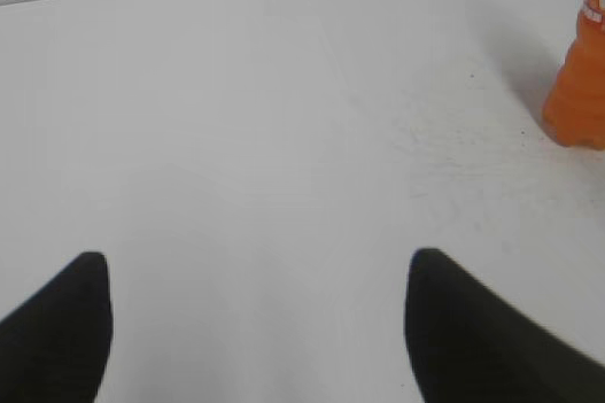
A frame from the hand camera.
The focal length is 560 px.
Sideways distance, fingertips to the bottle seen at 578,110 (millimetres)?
Right: 262 mm
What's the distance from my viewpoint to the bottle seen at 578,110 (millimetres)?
457 mm
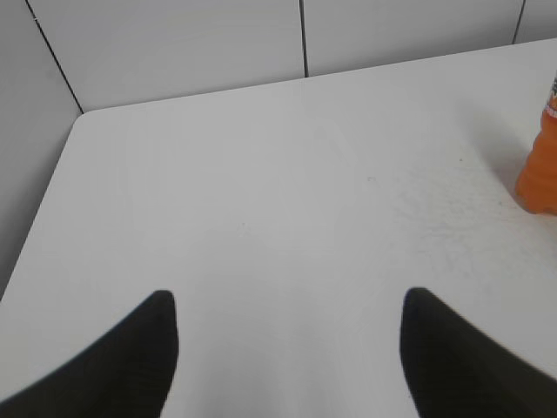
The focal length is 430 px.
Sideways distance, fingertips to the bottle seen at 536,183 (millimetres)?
Right: 268 mm
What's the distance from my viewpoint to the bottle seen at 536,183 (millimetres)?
456 mm
